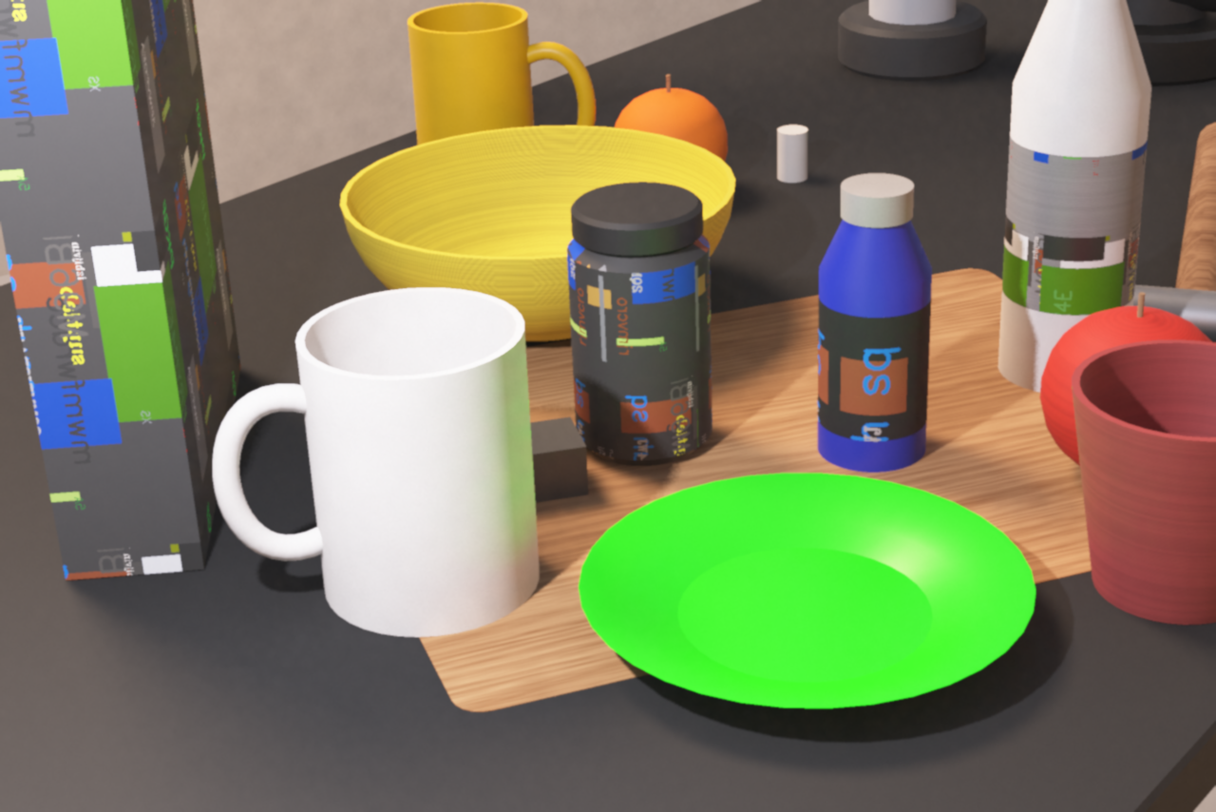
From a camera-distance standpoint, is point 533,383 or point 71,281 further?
point 533,383

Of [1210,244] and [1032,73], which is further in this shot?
[1210,244]

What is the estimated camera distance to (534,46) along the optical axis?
112.1cm

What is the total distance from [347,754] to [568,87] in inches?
30.93

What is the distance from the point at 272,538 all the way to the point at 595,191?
21.2 cm

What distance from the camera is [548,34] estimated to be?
393.8 cm

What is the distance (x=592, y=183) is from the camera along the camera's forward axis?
1.09 m

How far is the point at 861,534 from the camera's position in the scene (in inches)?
30.87

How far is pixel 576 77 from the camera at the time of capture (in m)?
1.12

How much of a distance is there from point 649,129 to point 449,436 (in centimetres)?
46.2

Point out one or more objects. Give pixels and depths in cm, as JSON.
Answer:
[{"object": "cap", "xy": [792, 153], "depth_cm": 117.8}, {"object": "mug", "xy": [406, 460], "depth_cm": 71.1}]

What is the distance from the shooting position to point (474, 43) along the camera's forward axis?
1092 mm

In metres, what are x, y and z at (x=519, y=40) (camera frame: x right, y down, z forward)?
(-0.050, -0.205, 1.108)

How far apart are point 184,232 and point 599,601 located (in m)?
0.24

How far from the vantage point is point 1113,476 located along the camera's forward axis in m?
0.71

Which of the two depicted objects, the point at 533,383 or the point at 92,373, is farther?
the point at 533,383

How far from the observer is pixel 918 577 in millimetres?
759

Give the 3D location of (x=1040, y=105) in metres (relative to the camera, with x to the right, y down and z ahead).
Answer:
(0.189, -0.131, 0.859)
